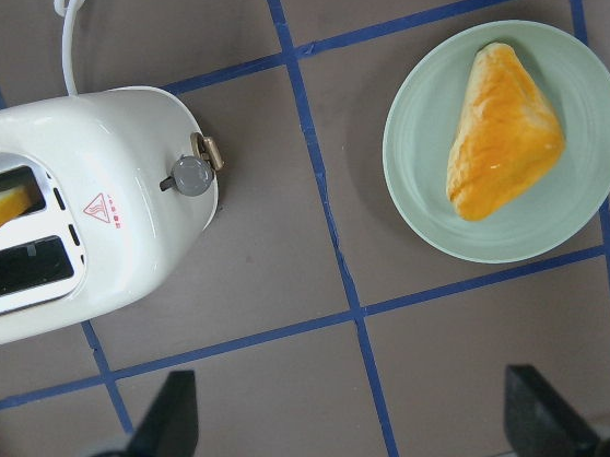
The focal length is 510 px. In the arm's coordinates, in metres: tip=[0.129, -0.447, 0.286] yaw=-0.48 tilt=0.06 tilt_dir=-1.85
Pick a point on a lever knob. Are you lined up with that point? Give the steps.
Lever knob: pixel (189, 176)
Going straight down, the gripper lands at: (319, 205)
Gap right in the picture: about -0.080 m
Gap up in the picture: about 0.047 m
Picture right, in the arm's axes = (cos(yaw), sin(yaw)) = (cos(-0.48), sin(-0.48)) = (0.887, -0.462)
Picture up, in the arm's axes = (-sin(yaw), cos(yaw)) = (0.462, 0.887)
Move = gap right * picture right + gap up * picture up = -0.080 * (0.887, -0.462) + 0.047 * (0.462, 0.887) = (-0.049, 0.079) m
Goal = tip + move = (0.129, -0.447) + (-0.049, 0.079) = (0.080, -0.368) m
Length of the move = sqrt((-0.049)^2 + 0.079^2) = 0.093 m
Lined up (within 0.02 m)? 0.093 >= 0.02, so no
